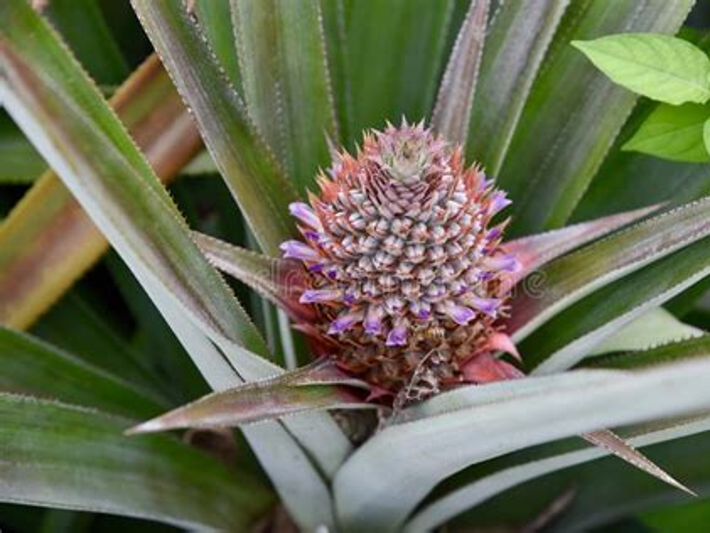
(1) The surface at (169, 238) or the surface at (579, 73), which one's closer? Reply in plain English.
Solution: The surface at (169, 238) is nearer.
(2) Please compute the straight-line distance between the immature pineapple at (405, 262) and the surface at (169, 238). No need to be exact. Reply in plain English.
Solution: It's about 9 cm.
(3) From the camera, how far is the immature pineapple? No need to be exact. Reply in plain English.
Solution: The immature pineapple sits about 57 cm away.
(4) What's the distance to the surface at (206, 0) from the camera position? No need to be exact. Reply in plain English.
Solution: It's 65 cm away.
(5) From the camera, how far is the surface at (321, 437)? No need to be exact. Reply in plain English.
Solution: 61 cm from the camera.
